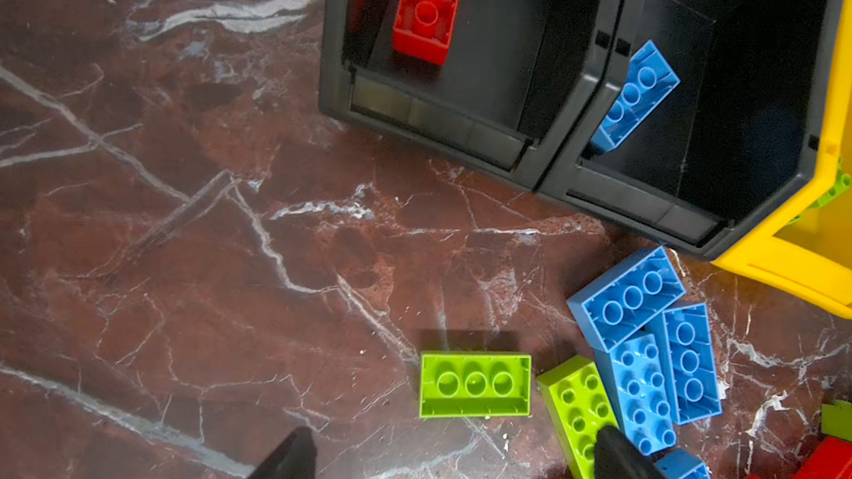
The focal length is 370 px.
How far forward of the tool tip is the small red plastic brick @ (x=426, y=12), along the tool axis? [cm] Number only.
17.7
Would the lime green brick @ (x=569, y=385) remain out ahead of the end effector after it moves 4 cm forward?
yes
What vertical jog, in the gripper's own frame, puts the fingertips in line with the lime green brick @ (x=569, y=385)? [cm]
8.0 down
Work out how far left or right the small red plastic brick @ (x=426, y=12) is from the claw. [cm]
1.6 to the left
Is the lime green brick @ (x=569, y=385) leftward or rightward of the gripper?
right
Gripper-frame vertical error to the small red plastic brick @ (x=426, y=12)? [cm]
9.9 up
